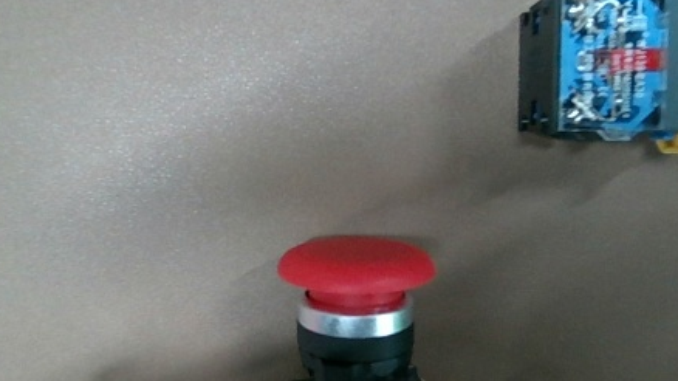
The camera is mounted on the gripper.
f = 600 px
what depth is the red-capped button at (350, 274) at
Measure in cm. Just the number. 14.3
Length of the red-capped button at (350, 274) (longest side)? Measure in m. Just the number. 0.039
